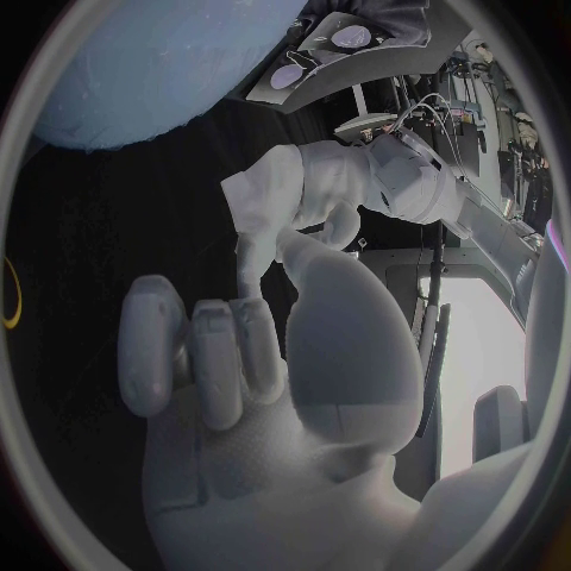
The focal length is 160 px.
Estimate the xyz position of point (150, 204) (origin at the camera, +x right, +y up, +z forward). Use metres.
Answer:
(-0.430, 0.213, 0.394)

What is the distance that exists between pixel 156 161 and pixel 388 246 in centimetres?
331.6

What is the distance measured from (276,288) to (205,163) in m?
0.737

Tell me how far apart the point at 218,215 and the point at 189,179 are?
17.4cm

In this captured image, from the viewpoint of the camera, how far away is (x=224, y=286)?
665 millimetres

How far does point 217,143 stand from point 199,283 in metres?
0.519

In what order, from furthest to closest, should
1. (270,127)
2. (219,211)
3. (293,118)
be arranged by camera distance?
1. (293,118)
2. (270,127)
3. (219,211)

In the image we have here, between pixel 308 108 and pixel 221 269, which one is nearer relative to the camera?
pixel 221 269

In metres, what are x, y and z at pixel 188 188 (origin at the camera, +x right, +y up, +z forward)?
(-0.352, 0.294, 0.504)

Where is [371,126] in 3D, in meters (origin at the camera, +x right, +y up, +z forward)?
(0.799, 1.124, 1.012)

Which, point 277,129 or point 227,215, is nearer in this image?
point 227,215

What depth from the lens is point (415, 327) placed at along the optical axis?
437 millimetres

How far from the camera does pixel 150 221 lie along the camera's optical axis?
40.1 centimetres

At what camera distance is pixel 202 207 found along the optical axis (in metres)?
0.565

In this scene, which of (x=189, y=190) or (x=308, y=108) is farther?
(x=308, y=108)

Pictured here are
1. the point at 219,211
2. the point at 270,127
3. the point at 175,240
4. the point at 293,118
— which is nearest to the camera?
the point at 175,240

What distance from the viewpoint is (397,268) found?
2159 millimetres

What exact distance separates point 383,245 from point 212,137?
3.077 m

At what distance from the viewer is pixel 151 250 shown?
412mm

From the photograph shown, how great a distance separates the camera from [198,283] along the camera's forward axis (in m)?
0.561

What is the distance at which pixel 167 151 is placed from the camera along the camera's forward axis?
41.1 centimetres

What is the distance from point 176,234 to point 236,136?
0.540 metres

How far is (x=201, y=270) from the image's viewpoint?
575 mm
